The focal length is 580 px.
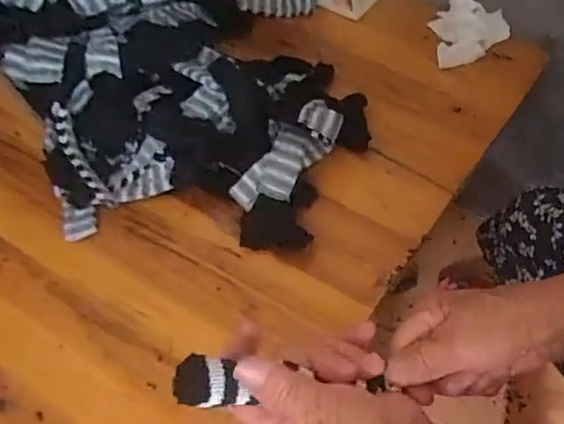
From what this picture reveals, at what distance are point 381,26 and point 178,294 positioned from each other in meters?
0.432

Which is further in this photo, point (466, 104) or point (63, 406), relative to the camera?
point (466, 104)

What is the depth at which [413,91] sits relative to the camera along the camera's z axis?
719mm

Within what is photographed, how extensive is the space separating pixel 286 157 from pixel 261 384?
0.372 metres

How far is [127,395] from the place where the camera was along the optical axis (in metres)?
0.592

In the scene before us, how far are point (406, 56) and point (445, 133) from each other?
0.134 m

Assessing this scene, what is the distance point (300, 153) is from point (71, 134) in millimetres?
244

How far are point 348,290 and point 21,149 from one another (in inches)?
16.80

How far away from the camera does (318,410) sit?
0.307m

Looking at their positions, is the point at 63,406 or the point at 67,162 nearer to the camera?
the point at 63,406

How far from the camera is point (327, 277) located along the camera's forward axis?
616 millimetres

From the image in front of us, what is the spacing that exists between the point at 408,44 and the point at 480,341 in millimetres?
531

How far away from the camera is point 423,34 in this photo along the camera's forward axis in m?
0.756

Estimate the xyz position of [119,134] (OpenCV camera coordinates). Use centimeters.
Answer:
(-17.0, -8.4, 72.8)

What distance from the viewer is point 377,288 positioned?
597mm

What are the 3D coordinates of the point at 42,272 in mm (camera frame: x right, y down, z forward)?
(-238, 67, 689)

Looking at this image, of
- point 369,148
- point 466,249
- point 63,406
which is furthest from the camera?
point 466,249

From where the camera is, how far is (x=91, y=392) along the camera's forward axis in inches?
23.72

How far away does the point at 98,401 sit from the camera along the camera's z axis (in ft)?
1.951

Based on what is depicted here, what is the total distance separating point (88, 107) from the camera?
0.715 metres

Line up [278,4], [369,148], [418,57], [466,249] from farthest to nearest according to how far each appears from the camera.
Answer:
1. [466,249]
2. [278,4]
3. [418,57]
4. [369,148]

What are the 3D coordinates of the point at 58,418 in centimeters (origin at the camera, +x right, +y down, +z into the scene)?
(-19.6, 19.4, 59.3)

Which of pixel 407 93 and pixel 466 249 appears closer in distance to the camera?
pixel 407 93
